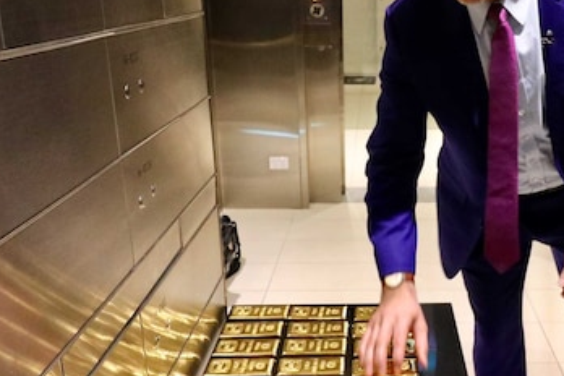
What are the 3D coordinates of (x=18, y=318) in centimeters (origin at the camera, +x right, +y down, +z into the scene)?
(-48, 24, 139)

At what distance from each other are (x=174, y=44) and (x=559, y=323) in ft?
6.54

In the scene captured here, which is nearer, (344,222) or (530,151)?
(530,151)

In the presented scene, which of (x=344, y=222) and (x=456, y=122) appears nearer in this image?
(x=456, y=122)

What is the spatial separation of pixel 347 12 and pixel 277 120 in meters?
3.89

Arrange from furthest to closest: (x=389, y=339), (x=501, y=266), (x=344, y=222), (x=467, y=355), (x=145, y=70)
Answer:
(x=344, y=222) → (x=467, y=355) → (x=145, y=70) → (x=501, y=266) → (x=389, y=339)

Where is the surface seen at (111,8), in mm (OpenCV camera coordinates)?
(-404, -441, 1764)

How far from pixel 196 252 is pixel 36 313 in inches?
42.7

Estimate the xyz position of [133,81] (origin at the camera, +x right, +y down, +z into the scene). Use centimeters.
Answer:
(-38, -28, 191)

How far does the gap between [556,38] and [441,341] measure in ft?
2.43

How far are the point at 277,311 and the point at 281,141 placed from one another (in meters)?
2.77

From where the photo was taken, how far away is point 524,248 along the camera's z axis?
172 centimetres

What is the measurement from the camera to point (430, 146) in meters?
6.16

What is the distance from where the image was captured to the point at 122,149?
1844mm

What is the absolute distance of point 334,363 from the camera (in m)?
1.46

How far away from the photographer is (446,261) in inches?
70.8

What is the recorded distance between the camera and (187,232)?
240 cm

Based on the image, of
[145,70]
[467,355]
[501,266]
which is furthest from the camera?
[467,355]

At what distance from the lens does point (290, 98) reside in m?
4.34

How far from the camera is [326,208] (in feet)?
14.8

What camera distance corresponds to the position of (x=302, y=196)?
451 cm

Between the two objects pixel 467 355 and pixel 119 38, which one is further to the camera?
pixel 467 355

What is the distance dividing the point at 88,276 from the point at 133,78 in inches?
21.8
